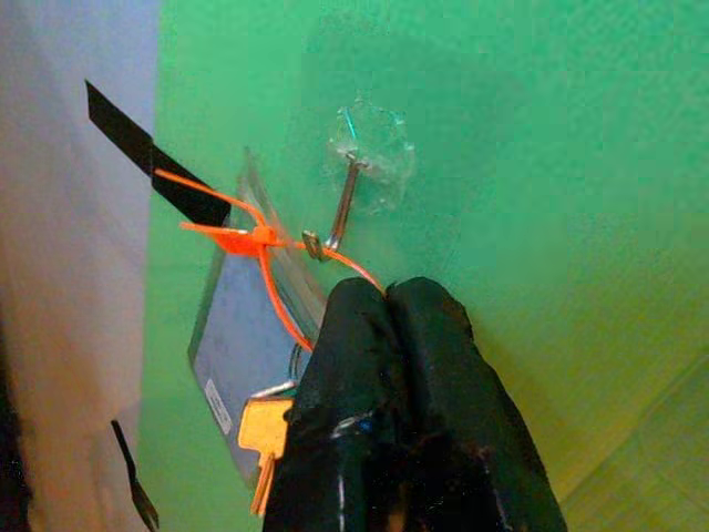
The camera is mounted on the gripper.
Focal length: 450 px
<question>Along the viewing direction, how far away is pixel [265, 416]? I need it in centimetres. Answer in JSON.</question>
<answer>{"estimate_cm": 11}</answer>
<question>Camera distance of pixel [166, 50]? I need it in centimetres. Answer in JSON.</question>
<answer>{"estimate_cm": 14}</answer>
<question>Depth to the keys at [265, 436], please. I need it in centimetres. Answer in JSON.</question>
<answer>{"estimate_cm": 11}</answer>
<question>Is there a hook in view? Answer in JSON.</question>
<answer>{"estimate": true}</answer>
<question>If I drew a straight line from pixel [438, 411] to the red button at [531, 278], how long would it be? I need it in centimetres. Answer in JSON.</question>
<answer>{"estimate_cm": null}</answer>
